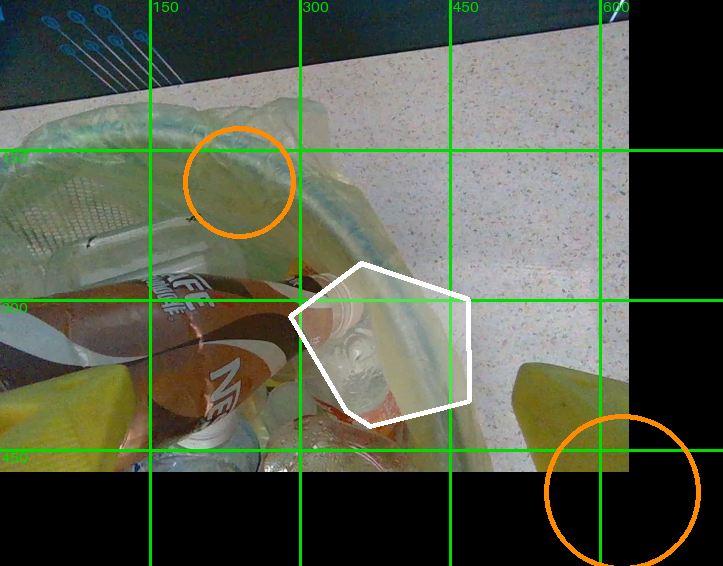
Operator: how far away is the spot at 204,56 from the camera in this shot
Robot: 47.0 cm
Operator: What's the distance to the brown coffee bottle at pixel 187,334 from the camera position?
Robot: 12.1 cm
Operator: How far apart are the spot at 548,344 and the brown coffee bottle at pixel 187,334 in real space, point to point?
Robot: 32.8 cm
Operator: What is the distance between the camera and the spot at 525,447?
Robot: 31.9 cm
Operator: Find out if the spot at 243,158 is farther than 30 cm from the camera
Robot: No
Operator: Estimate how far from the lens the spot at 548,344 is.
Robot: 33.2 cm
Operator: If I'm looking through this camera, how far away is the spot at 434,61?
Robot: 42.8 cm
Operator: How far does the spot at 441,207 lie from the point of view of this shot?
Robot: 38.7 cm
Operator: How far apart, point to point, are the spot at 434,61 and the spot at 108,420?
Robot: 45.7 cm
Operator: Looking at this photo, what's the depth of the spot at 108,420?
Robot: 8.3 cm
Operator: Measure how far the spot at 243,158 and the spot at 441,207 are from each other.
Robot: 30.3 cm
